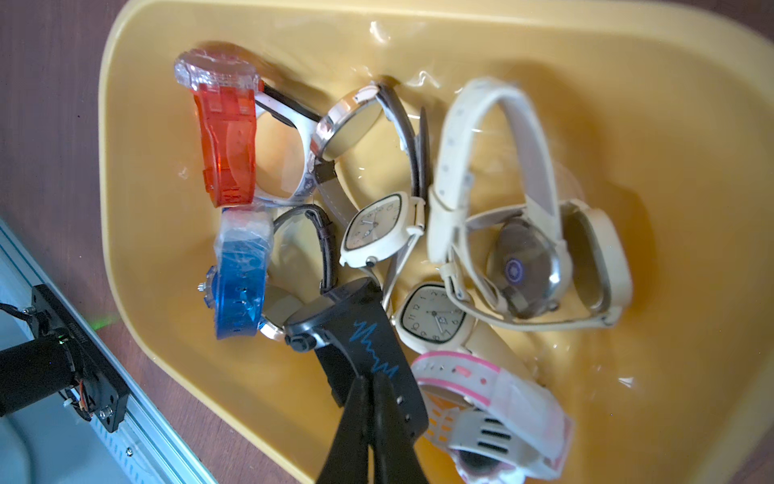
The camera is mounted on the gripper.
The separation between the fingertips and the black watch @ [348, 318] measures 0.03 m.
